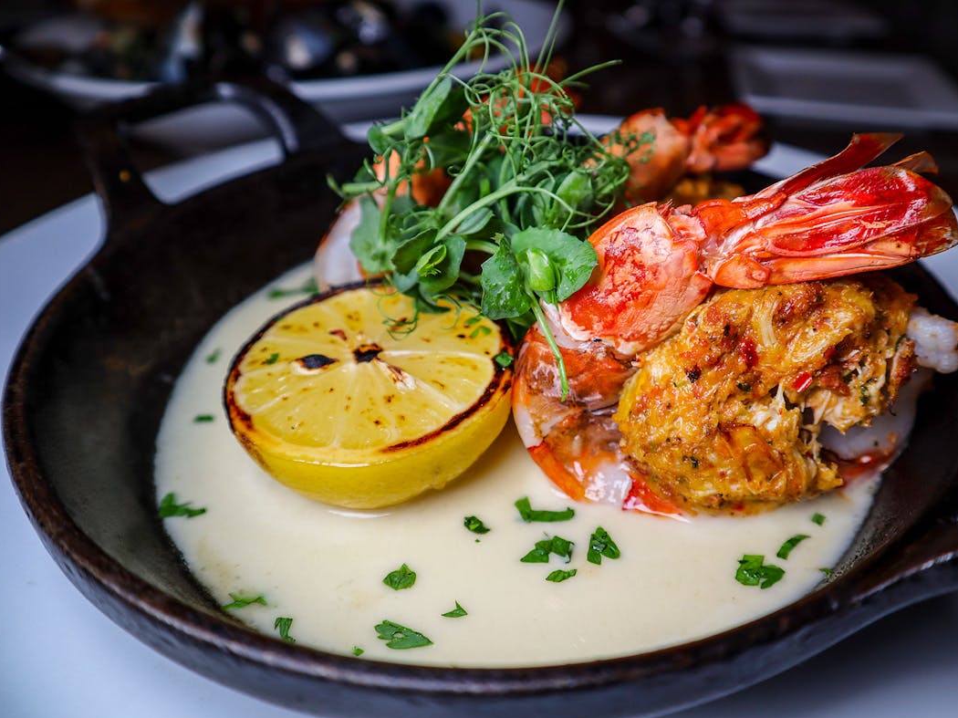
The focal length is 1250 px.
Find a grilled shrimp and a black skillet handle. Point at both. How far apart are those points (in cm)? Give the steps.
Grilled shrimp: at (677, 286), depth ≈ 26.9 cm
Black skillet handle: at (171, 98), depth ≈ 37.6 cm
Difference across the image ≈ 15.4 cm
Depth difference = 37.6 − 26.9 = 10.7 cm
Distance = √(difference across the image² + depth difference²) = √(15.4² + 10.7²) = 18.8 cm
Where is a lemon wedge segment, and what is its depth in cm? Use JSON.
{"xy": [368, 395], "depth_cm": 28.5}
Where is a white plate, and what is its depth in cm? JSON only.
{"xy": [853, 88], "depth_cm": 60.2}
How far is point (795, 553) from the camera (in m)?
0.28
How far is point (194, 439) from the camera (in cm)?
31.8
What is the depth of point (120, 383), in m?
0.32
